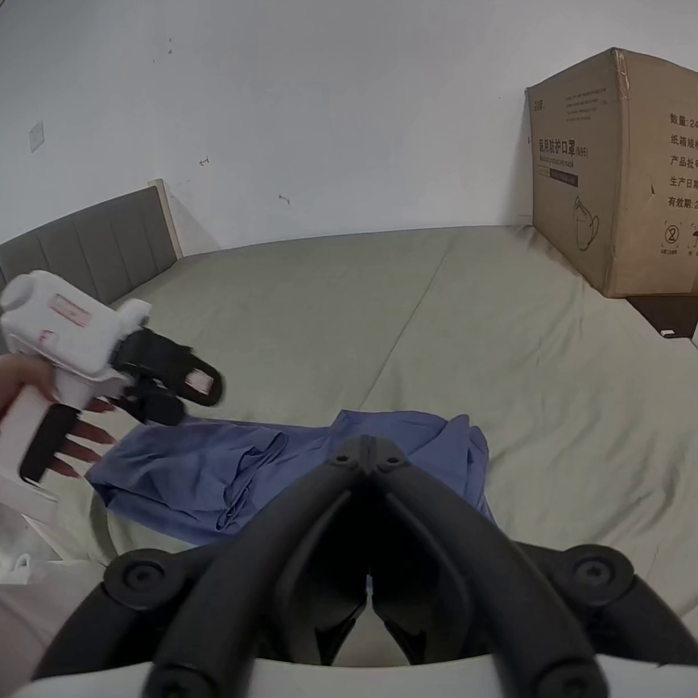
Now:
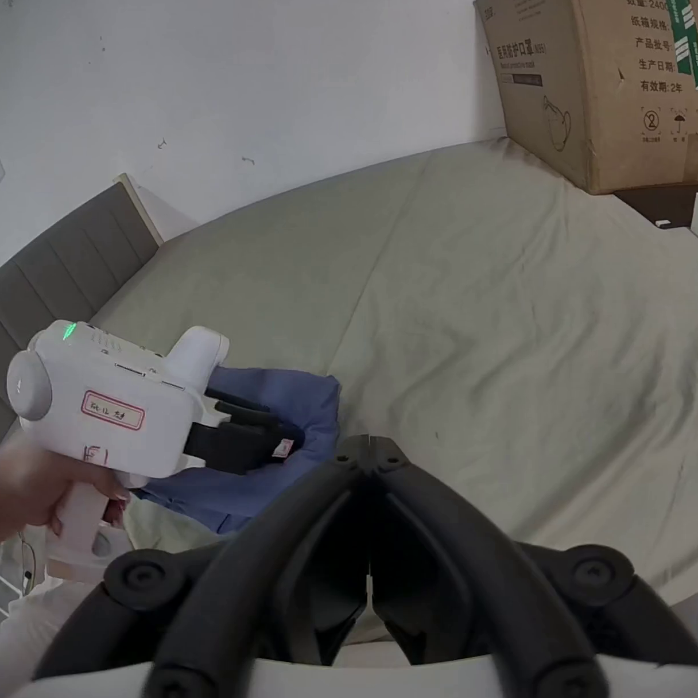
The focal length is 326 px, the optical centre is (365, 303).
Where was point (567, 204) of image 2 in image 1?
[583, 304]
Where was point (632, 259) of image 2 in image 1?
[635, 364]
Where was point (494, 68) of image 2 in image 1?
[532, 158]
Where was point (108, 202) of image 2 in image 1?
[140, 203]
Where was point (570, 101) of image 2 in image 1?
[601, 207]
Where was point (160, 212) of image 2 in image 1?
[186, 226]
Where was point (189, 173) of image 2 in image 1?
[224, 196]
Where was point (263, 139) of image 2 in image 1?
[303, 182]
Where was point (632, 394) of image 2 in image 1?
[621, 485]
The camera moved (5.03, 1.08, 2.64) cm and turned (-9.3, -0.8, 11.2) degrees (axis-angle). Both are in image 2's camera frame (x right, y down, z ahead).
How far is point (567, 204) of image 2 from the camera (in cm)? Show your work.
Same point in image 1: (583, 304)
Lens distortion: too large to triangulate
Estimated depth ≈ 50.0 cm
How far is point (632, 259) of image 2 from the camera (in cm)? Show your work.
Same point in image 1: (635, 364)
Lens distortion: too large to triangulate
Estimated depth ≈ 34.3 cm
